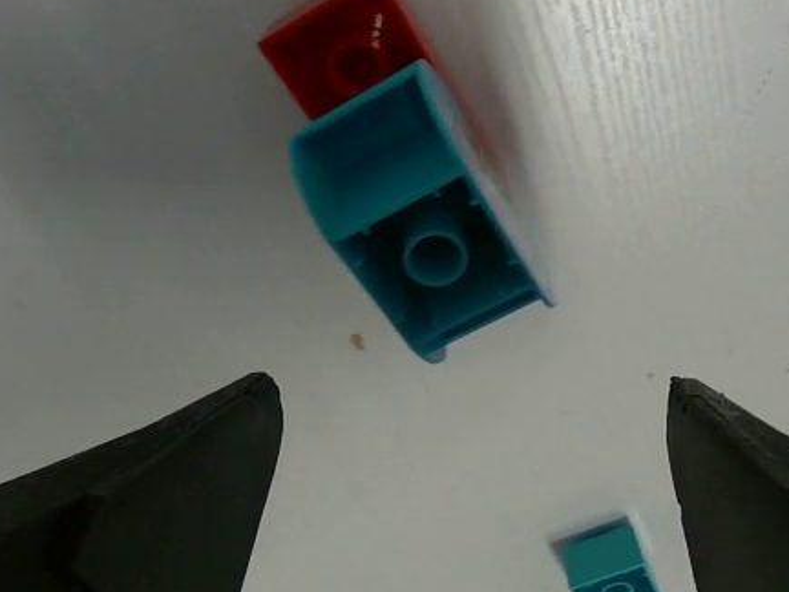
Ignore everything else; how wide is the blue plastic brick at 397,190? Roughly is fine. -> ~0.03 meters
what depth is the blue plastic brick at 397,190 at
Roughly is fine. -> ~0.14 meters
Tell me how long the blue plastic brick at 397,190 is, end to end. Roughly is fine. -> ~0.05 meters
